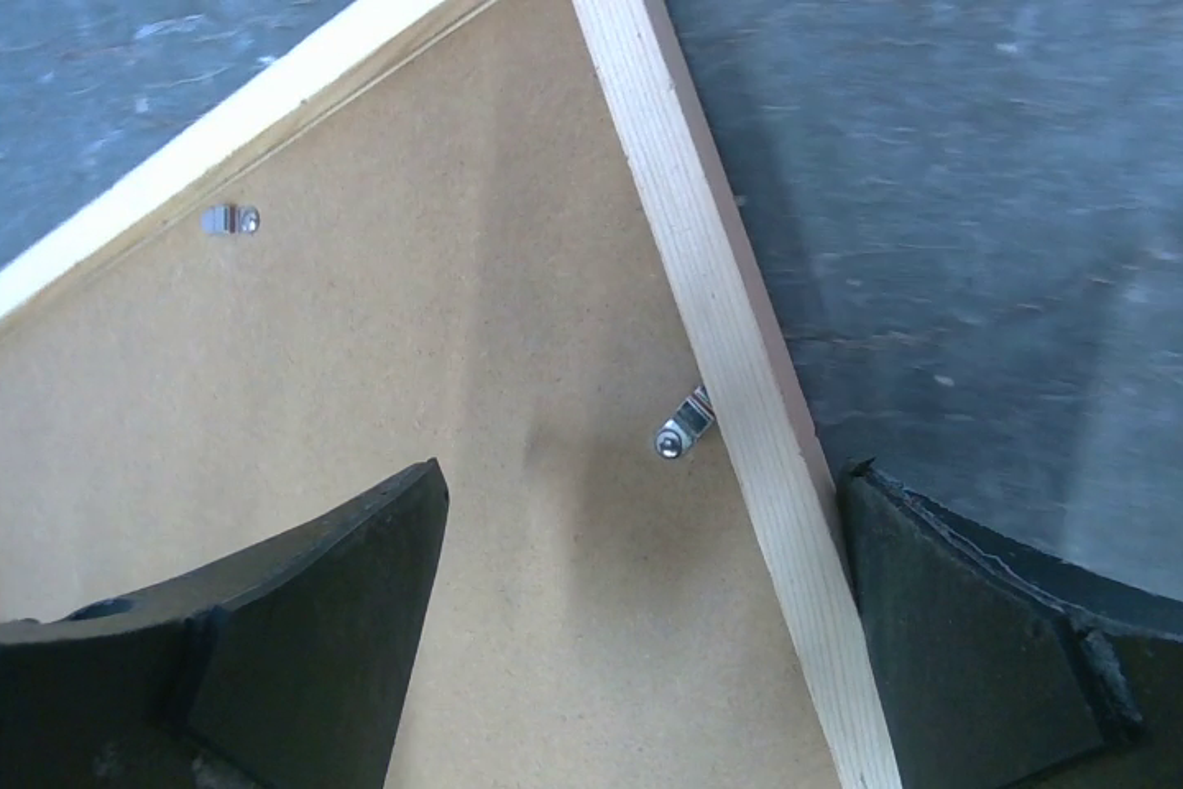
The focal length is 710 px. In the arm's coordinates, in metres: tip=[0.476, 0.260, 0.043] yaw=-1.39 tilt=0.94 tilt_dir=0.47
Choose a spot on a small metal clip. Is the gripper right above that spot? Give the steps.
Small metal clip: at (230, 221)
Spot straight below the gripper: (674, 465)
Offset right in the image ≈ -0.148 m
Offset up in the image ≈ 0.072 m
Image right, in the arm's axes = (cos(yaw), sin(yaw)) = (cos(-1.39), sin(-1.39)) = (0.180, -0.984)
Image up, in the arm's axes = (-sin(yaw), cos(yaw)) = (0.984, 0.180)
Move = offset right × image right + offset up × image up = -0.148 × (0.180, -0.984) + 0.072 × (0.984, 0.180) = (0.044, 0.159) m
Goal = tip + move = (0.476, 0.260) + (0.044, 0.159) = (0.520, 0.419) m
Length of the move = √(0.044² + 0.159²) = 0.165 m
Lined up (within 0.02 m)? 0.165 ≥ 0.02, so no
